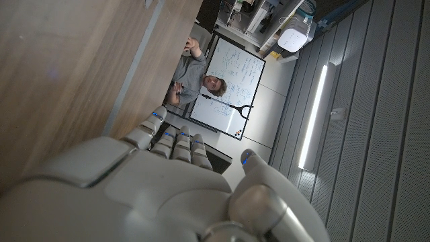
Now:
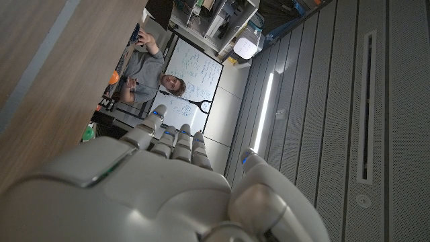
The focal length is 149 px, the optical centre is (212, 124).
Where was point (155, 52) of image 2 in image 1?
[198, 55]
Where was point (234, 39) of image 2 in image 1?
[279, 32]
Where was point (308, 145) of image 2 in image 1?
[378, 153]
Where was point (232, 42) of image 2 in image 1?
[277, 34]
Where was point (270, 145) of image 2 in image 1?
[323, 149]
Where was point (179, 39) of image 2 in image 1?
[220, 39]
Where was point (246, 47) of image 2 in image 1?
[293, 39]
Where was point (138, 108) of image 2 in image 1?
[182, 109]
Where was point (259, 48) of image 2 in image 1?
[309, 38]
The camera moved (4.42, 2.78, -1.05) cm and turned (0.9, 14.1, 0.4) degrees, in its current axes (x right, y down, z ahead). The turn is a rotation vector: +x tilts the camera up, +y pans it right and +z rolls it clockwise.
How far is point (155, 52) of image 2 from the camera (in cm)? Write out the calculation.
Match in image 1: (198, 55)
Lens distortion: small, but non-square pixels can throw off triangulation
Depth ~ 148.1 cm
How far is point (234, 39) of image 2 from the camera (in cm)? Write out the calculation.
Match in image 1: (279, 32)
Lens distortion: small, but non-square pixels can throw off triangulation
Depth ~ 226.8 cm
